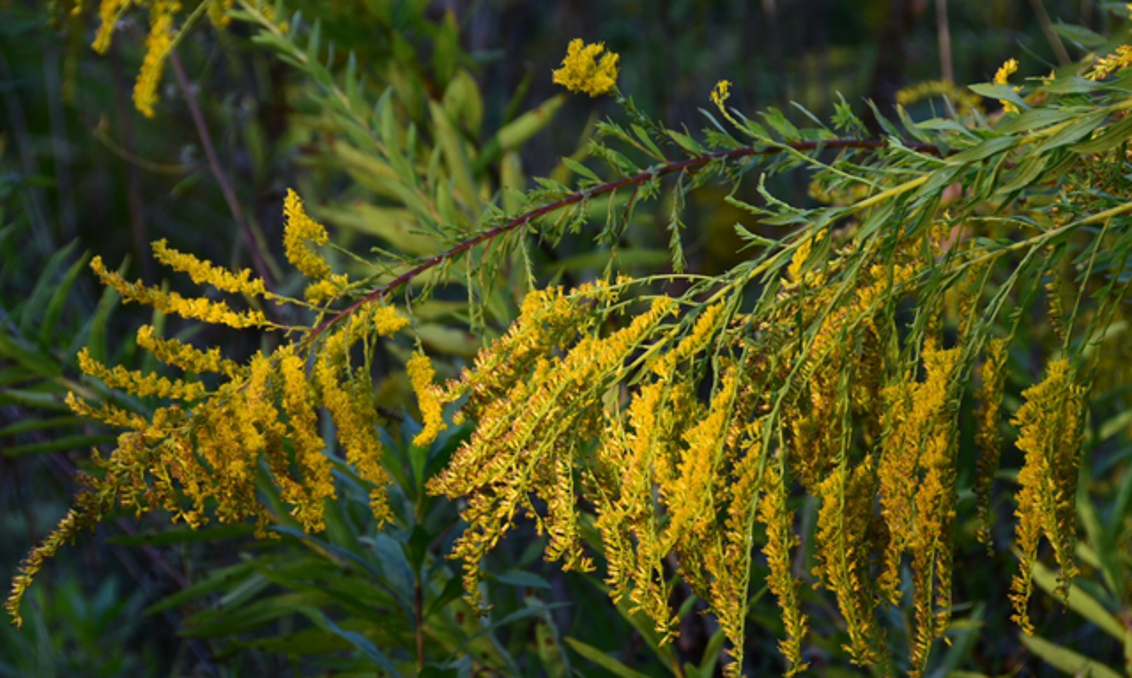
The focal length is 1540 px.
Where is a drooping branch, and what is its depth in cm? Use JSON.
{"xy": [584, 197], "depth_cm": 56.3}
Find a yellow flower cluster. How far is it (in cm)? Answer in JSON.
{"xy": [229, 418], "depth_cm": 53.8}
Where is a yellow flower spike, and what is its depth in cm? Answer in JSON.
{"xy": [1046, 480], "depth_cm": 54.1}
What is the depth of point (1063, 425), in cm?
55.8
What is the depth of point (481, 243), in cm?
57.9
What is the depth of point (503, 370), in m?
0.533
